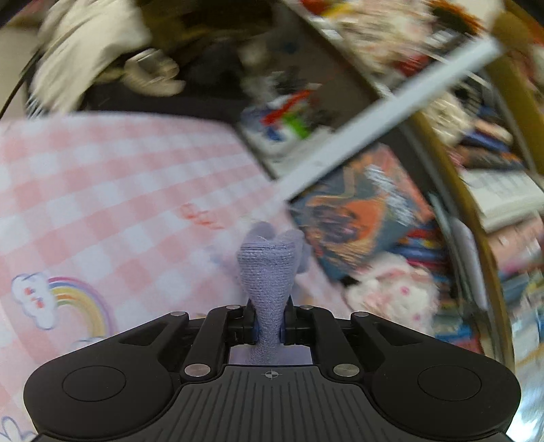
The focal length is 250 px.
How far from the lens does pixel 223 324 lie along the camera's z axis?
88mm

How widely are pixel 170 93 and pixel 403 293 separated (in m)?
0.501

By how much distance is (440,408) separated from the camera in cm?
3.8

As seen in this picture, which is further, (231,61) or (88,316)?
(231,61)

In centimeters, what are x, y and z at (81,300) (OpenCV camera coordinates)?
(-13.2, 4.5, 13.5)

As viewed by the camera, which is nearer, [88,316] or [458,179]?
[88,316]

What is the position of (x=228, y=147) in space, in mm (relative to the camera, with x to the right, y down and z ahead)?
(-79, -157, 433)

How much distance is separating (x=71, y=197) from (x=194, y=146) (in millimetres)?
219

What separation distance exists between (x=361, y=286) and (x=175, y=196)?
364mm

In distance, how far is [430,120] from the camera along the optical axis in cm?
37.1

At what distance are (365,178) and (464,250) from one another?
258 millimetres

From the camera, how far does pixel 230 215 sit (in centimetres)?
33.1

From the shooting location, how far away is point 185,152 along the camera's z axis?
0.322 m

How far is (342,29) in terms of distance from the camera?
33.7 centimetres

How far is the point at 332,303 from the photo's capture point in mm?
425

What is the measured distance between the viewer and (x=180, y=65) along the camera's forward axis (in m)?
0.317

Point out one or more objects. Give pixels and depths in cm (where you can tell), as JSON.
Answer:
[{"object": "lavender fabric", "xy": [268, 268]}, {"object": "mat", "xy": [101, 186], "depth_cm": 19.1}]

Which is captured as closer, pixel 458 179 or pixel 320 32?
pixel 458 179
